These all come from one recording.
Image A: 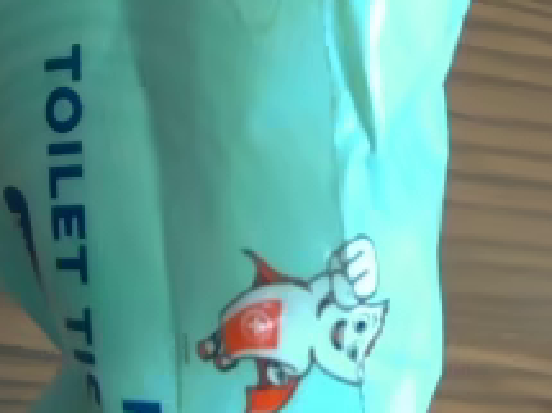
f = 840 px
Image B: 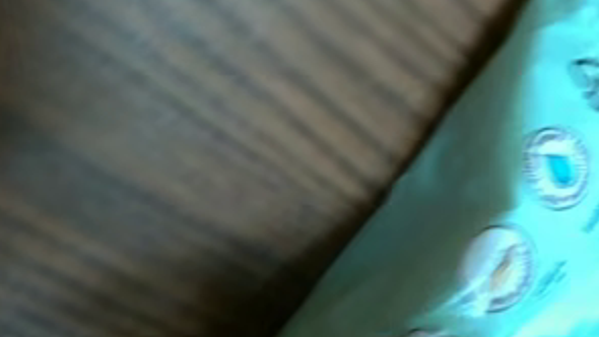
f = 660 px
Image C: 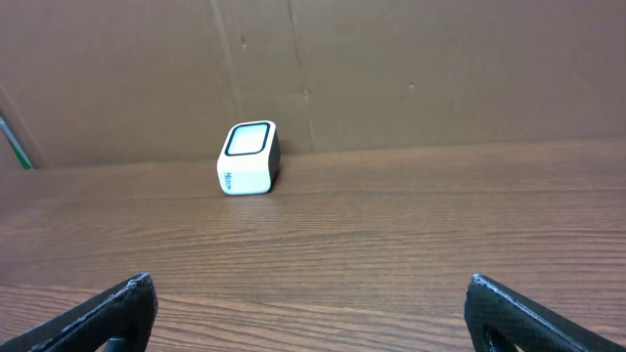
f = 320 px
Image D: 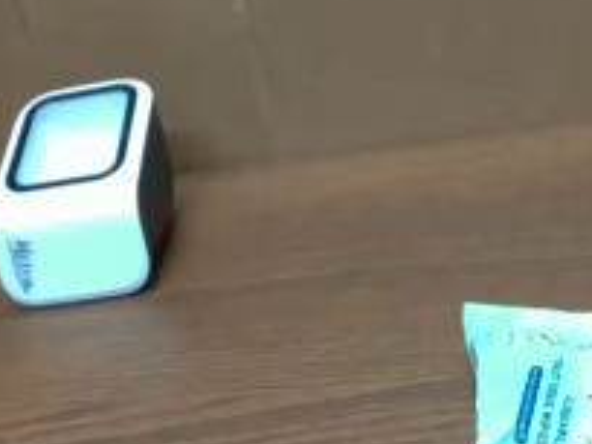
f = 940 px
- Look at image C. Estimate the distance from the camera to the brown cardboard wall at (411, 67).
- Around 542 mm
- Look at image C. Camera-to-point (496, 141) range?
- Around 565 mm
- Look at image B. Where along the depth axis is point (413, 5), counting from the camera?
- Around 115 mm
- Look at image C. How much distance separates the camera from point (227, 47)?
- Around 602 mm
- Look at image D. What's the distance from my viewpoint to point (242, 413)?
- Around 416 mm
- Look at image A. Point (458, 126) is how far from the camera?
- Around 248 mm
